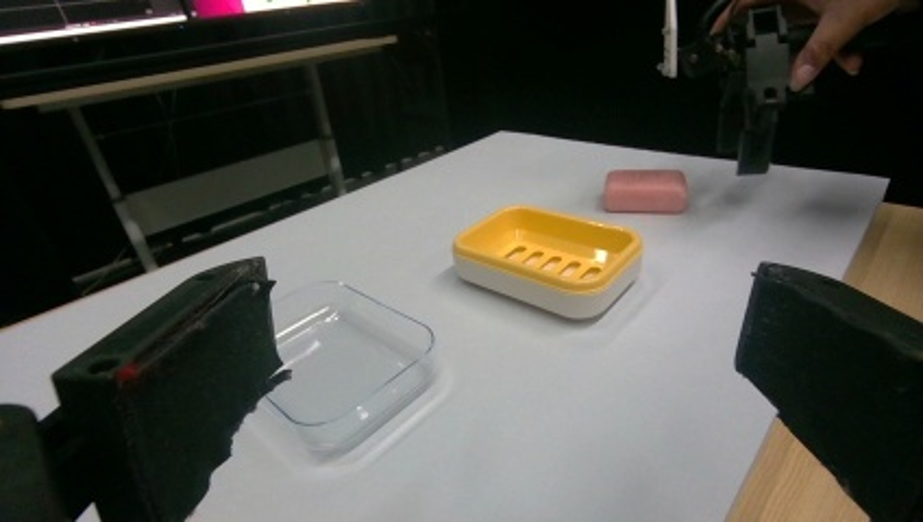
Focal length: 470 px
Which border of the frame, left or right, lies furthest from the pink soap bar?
left
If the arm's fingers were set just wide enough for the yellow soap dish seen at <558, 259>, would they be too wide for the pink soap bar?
yes
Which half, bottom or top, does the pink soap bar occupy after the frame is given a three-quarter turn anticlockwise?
bottom
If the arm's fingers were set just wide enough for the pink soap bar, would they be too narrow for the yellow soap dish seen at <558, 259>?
yes
